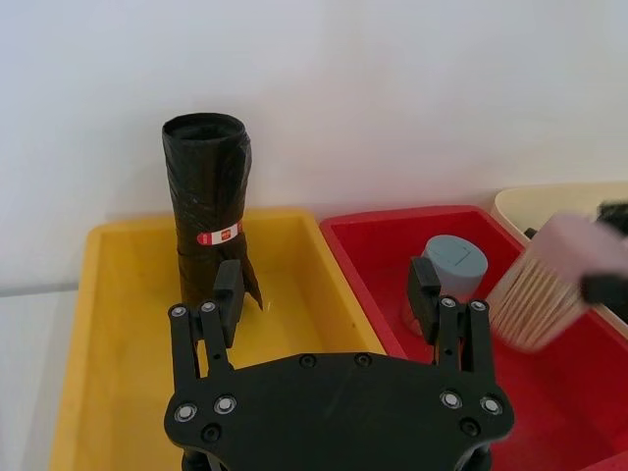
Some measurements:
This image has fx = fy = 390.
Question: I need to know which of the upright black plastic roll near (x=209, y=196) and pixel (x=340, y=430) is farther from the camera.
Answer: upright black plastic roll near (x=209, y=196)

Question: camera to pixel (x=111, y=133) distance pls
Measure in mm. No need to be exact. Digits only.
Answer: 279

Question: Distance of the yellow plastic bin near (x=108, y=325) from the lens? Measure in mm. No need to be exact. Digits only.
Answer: 283

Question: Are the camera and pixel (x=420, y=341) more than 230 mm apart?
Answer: yes

